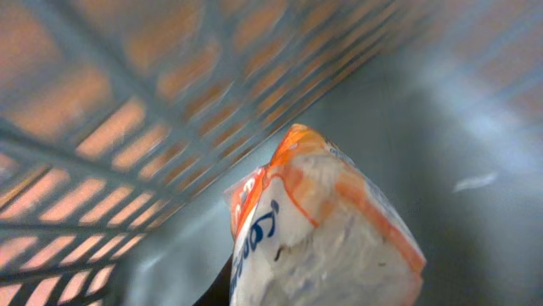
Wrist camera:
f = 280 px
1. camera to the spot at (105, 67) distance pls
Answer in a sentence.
Looking through the camera, the spot at (105, 67) is about 8.2 centimeters away.
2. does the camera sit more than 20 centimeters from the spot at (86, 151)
Nope.
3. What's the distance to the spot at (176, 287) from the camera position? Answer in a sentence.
The z-distance from the camera to the spot at (176, 287) is 21.8 centimeters.
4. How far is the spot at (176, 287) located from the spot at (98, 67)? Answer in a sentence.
The distance separating the spot at (176, 287) and the spot at (98, 67) is roughly 19.3 centimeters.
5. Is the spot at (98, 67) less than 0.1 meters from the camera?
Yep.
